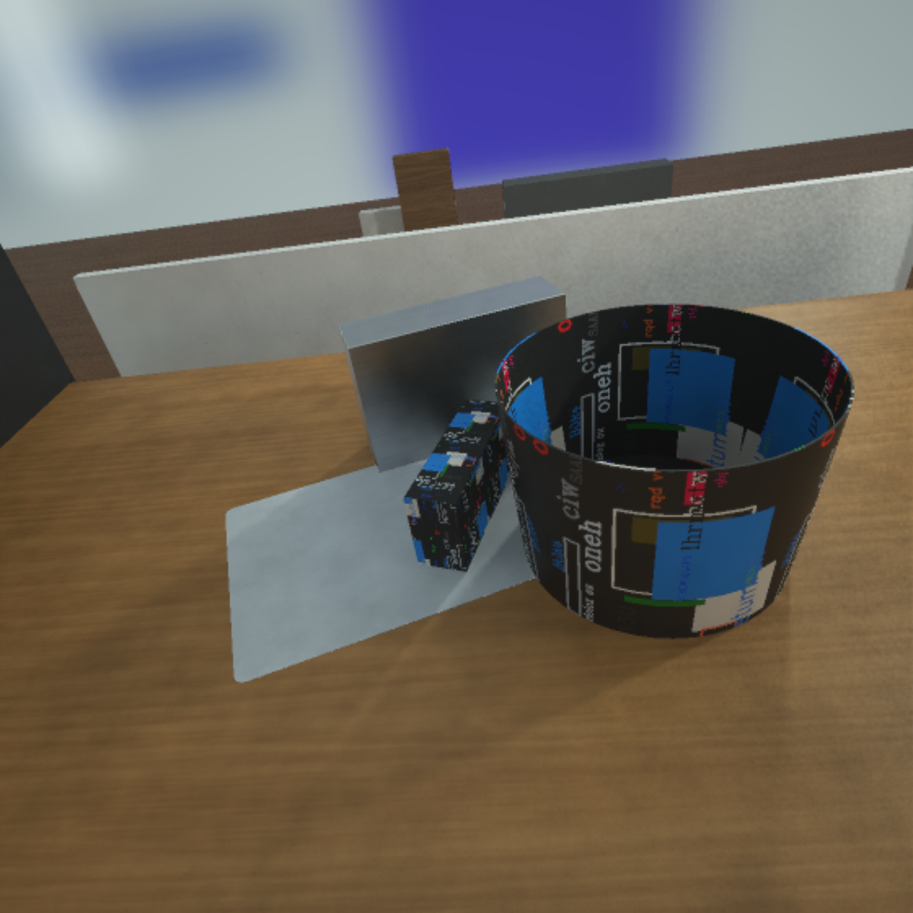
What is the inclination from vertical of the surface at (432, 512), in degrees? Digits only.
0
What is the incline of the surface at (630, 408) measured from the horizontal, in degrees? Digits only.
86
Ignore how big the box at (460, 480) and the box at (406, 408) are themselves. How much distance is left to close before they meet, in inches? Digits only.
1.0
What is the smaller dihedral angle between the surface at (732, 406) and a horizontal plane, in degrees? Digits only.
86
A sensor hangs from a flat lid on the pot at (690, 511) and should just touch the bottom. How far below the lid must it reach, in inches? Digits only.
5.7
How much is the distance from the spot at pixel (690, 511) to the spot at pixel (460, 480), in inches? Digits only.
7.3
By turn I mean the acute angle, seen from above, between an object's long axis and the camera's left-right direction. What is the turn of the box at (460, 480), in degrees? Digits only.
70
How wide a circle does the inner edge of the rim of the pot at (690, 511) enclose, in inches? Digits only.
8.8
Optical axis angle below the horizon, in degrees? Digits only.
35
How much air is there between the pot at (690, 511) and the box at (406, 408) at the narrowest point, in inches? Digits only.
3.1
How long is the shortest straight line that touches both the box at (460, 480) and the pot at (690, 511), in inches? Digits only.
1.0
